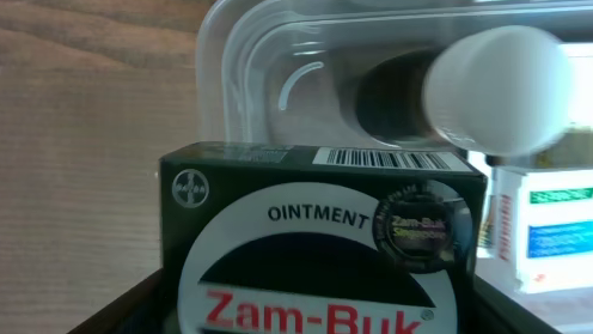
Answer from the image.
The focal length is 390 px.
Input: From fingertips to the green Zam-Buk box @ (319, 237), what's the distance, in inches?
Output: 1.2 in.
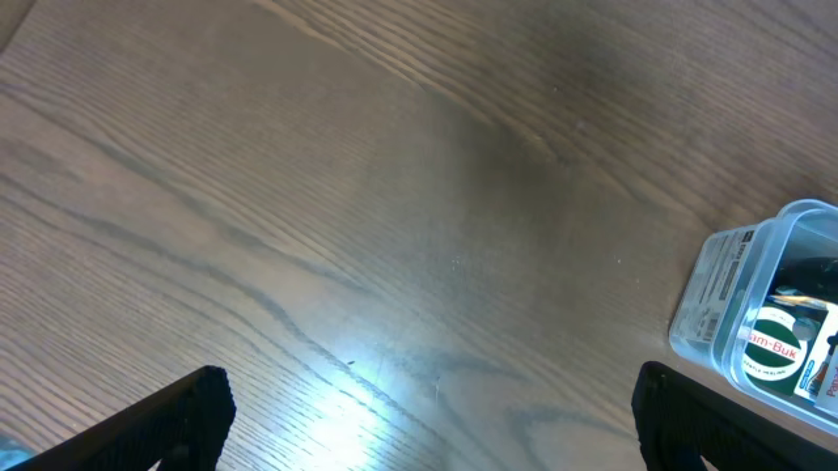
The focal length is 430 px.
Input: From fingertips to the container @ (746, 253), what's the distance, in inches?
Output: 12.0 in.
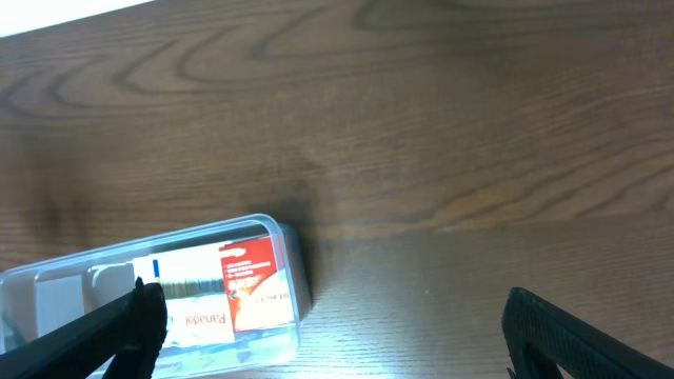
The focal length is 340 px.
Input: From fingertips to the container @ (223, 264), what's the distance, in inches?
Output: 11.0 in.
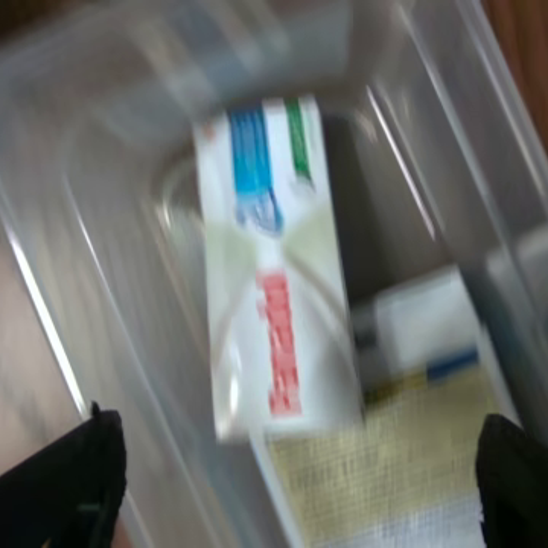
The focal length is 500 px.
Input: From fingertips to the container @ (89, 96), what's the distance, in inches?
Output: 7.7 in.
